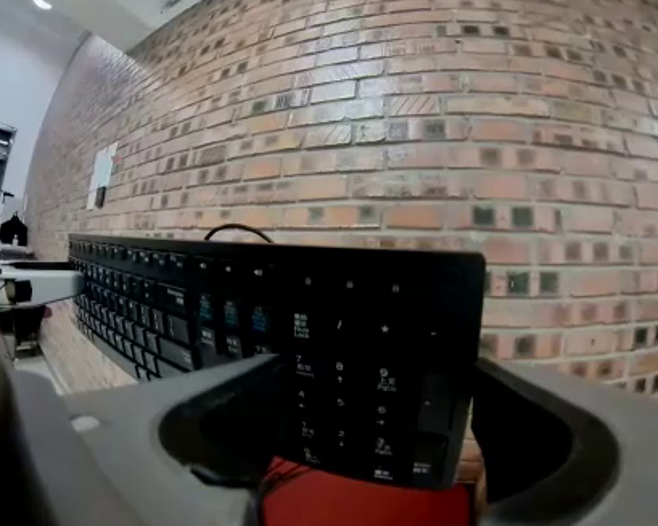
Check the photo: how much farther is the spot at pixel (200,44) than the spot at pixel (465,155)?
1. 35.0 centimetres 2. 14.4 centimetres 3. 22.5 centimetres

1

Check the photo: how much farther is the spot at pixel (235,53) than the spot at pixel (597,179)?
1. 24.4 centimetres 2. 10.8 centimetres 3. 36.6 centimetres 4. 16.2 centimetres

3

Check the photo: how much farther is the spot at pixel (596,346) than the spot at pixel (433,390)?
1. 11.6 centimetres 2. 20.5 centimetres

2

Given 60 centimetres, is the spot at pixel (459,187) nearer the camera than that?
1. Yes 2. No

1

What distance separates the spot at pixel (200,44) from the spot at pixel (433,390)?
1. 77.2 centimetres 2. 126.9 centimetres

2

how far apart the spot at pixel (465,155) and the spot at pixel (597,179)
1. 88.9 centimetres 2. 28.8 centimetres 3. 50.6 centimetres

2

